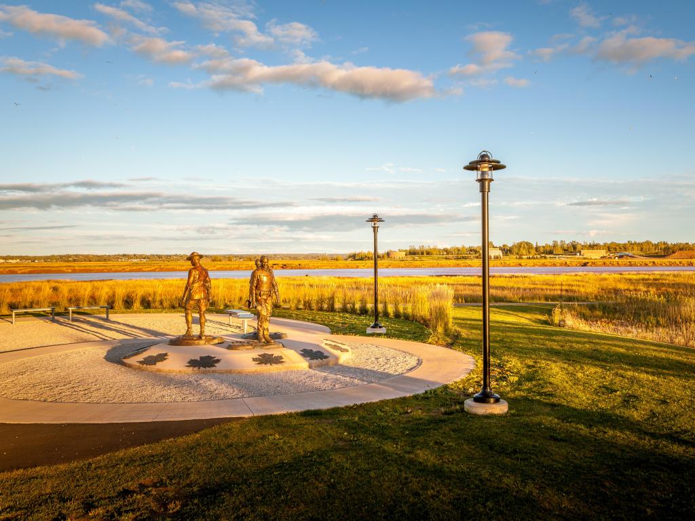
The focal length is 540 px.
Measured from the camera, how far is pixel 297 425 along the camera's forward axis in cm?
688

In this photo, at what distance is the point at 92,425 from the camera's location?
7098mm

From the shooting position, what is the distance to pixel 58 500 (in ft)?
15.3

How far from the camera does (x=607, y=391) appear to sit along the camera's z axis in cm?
867

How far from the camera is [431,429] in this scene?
21.9ft

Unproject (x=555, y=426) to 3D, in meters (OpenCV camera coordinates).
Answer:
(2.62, 2.09, 6.73)

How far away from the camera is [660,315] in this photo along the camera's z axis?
20.8m

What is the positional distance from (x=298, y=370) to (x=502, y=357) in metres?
4.61

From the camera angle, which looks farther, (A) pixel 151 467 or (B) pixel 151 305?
(B) pixel 151 305

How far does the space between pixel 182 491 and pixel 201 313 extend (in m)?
7.48

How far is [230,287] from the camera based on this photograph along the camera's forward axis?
2852 cm

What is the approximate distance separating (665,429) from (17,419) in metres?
8.54

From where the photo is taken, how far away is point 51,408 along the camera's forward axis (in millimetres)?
7949

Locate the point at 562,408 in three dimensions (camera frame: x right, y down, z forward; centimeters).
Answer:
(307, 211, 762)

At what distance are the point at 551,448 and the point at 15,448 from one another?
20.0 ft

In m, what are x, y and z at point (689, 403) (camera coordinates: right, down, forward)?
(5.06, 2.12, 7.91)

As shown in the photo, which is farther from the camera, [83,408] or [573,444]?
[83,408]

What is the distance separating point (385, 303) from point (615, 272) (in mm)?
54425

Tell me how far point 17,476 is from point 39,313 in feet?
65.7

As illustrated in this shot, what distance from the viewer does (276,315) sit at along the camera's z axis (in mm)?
21500

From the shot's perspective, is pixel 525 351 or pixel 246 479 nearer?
pixel 246 479

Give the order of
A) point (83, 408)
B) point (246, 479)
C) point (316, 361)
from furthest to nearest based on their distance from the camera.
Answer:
point (316, 361) → point (83, 408) → point (246, 479)

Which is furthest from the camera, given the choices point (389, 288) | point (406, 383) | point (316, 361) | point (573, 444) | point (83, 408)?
point (389, 288)
